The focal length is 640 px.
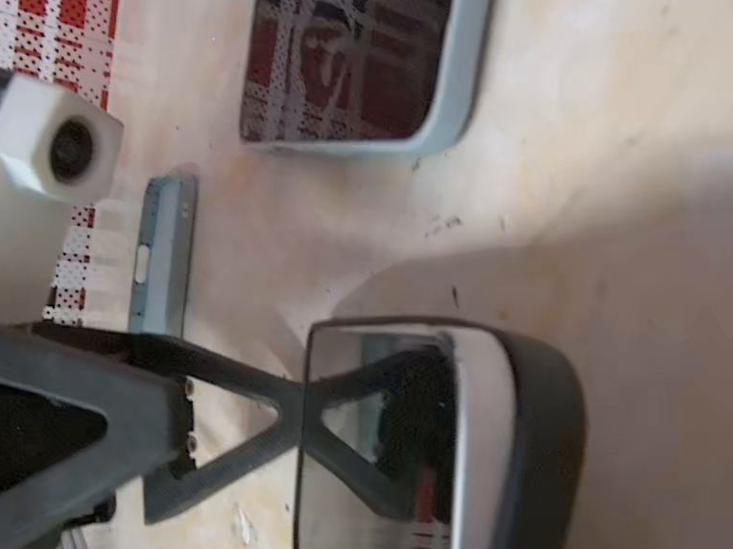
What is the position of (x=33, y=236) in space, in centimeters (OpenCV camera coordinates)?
(-10.6, -1.1, 21.0)

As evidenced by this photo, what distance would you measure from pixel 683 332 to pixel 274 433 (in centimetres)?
14.5

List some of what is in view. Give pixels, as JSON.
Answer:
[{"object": "black phone case", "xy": [554, 448]}]

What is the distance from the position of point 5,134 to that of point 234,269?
0.397ft

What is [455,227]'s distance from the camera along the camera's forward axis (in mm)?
166

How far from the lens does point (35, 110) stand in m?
0.195

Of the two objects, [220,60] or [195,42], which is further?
[195,42]

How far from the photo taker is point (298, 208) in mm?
249

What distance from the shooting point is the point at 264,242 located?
27.2cm

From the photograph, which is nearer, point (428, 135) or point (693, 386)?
point (693, 386)

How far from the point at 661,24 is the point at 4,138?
6.97 inches

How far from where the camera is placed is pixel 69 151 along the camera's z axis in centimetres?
20.8

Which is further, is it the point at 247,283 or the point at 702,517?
the point at 247,283

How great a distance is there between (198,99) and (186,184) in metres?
0.047

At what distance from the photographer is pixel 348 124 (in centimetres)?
19.9

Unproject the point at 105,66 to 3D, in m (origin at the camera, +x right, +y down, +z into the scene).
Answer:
(-0.258, -0.192, 0.658)

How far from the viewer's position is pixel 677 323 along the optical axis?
0.368 feet

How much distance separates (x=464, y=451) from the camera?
0.080 m
